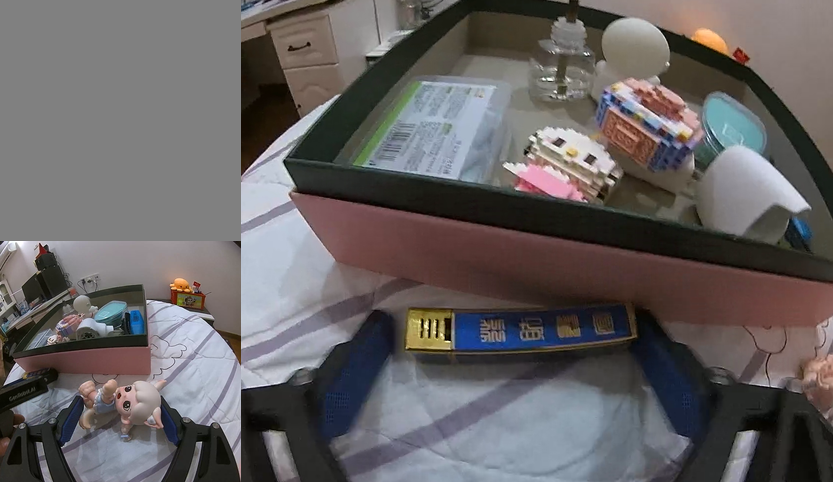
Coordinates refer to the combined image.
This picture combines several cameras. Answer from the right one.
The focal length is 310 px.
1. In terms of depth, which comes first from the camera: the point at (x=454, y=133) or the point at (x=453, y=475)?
the point at (x=453, y=475)
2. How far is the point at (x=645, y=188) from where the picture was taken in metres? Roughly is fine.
0.16 m
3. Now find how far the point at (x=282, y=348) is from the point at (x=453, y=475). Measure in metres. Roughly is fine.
0.08 m
